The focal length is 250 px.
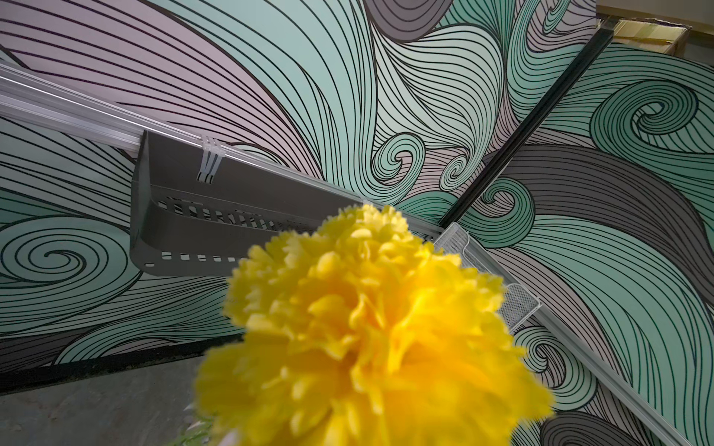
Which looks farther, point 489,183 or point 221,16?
point 489,183

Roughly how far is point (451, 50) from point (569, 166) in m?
0.43

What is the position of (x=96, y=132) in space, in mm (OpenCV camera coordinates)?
(-234, -82, 228)

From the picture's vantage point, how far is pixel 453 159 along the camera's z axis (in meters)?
0.60

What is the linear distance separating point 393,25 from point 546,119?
0.53 meters

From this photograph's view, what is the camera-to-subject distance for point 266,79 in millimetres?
305

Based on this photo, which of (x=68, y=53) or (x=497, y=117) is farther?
(x=497, y=117)

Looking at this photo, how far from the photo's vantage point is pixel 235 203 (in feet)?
1.12

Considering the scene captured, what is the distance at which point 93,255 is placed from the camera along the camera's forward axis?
0.33 metres

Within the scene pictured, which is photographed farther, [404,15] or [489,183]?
[489,183]

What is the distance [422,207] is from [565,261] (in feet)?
1.15

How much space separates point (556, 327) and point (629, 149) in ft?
1.28

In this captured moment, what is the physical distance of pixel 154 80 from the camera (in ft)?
0.84

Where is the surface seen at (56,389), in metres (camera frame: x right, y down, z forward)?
(-0.427, 0.219, 0.359)

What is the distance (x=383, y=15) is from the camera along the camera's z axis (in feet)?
1.06

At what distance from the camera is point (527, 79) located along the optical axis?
54.9 cm

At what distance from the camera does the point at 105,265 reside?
1.141ft
